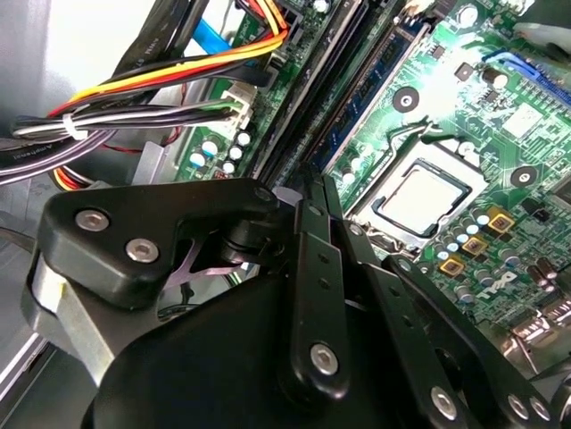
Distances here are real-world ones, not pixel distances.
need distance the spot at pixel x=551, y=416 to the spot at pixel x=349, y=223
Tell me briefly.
About 3.2 in, straight-line.

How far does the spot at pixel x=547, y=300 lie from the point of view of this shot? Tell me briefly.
8.7 in.

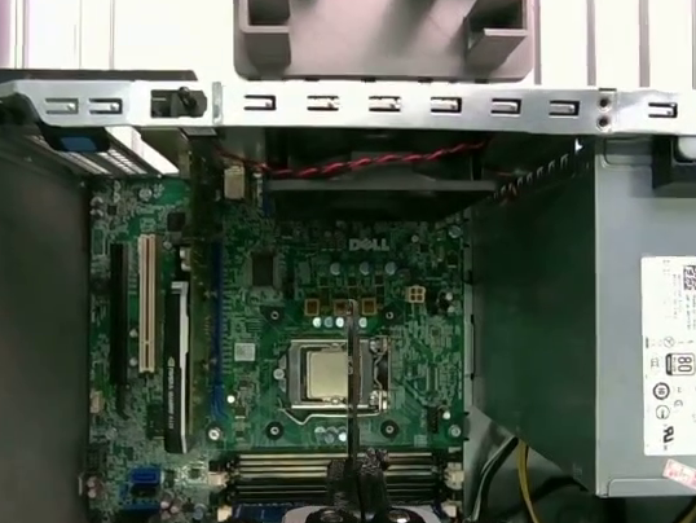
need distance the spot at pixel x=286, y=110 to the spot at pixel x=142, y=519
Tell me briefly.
About 10.9 in, straight-line.

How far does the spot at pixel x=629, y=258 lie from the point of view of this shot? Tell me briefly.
8.1 in.

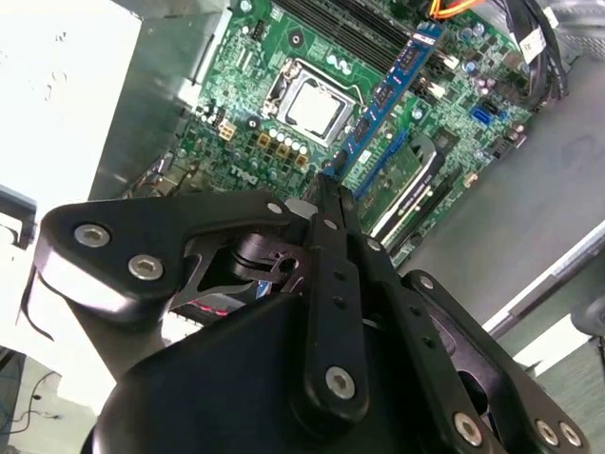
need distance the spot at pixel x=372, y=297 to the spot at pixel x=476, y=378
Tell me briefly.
About 1.4 in, straight-line.

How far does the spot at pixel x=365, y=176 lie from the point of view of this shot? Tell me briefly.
13.3 in.

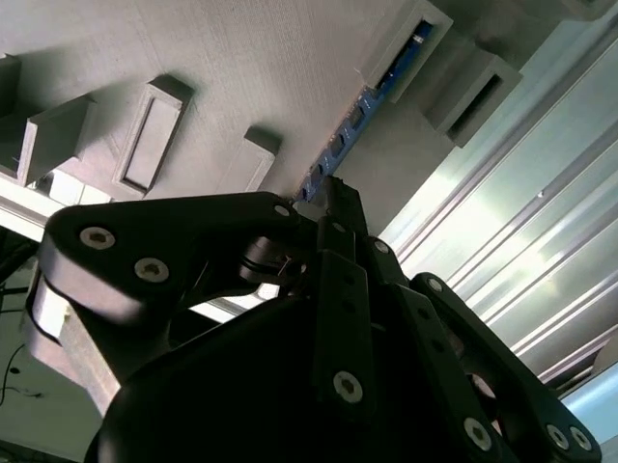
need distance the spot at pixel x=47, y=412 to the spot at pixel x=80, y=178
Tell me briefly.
About 75.0 in, straight-line.

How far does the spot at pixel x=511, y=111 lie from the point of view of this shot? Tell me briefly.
7.2 in.

